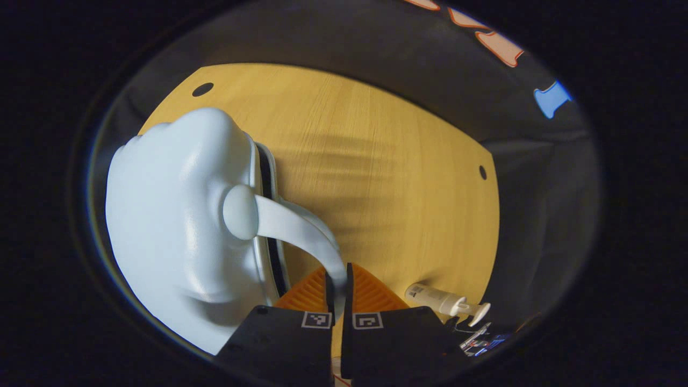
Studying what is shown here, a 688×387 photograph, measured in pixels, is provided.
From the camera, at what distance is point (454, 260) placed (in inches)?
12.55

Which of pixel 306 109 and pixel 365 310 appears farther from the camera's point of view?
pixel 306 109

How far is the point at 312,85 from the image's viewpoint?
27.8 cm

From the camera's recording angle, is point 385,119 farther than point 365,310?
Yes

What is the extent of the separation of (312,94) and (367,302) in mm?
359

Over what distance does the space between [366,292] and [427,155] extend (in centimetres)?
33.7

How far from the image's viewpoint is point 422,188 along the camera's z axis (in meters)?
0.31

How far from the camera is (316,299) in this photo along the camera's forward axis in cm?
8.8

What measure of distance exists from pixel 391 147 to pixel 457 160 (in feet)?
0.73

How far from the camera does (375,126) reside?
30.3cm

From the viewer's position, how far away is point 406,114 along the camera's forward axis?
338mm

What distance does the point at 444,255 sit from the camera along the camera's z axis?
0.31 m

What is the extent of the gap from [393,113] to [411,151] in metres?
0.11

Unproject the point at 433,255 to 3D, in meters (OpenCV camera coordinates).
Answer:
(0.183, 0.138, 0.298)

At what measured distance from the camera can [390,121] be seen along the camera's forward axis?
0.32m

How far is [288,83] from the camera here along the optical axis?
26.2 centimetres

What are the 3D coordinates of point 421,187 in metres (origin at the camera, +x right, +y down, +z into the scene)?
(0.151, -0.018, 0.311)

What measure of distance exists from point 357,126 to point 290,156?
0.14 m

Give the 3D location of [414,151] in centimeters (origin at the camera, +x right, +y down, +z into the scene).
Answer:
(14.6, -10.3, 32.3)

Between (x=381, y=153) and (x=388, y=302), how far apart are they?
0.883ft
